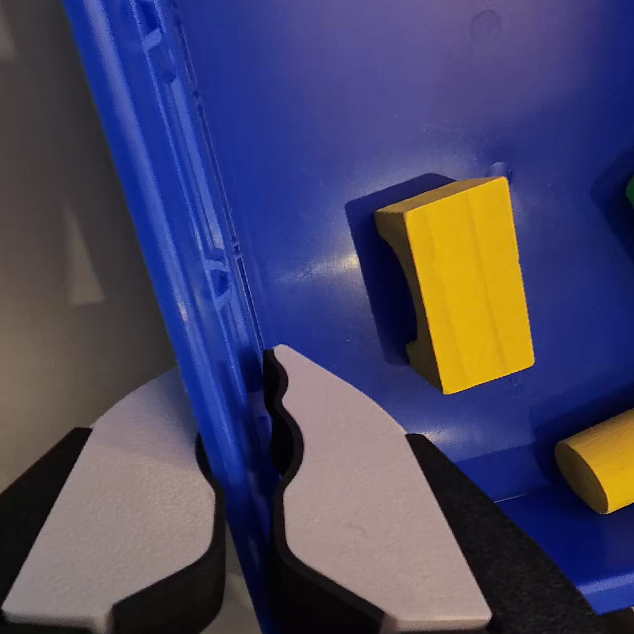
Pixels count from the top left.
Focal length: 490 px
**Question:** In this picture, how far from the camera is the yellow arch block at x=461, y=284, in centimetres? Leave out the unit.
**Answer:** 15.8

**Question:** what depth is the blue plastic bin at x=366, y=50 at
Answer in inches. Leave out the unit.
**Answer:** 6.7

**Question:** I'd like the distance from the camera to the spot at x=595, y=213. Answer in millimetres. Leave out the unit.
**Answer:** 196

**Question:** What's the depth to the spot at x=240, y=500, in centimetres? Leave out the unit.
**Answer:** 8.8

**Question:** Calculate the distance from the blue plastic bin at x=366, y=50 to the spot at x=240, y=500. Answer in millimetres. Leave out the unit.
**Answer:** 145

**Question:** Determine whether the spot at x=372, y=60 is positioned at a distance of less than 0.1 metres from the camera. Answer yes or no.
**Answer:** No

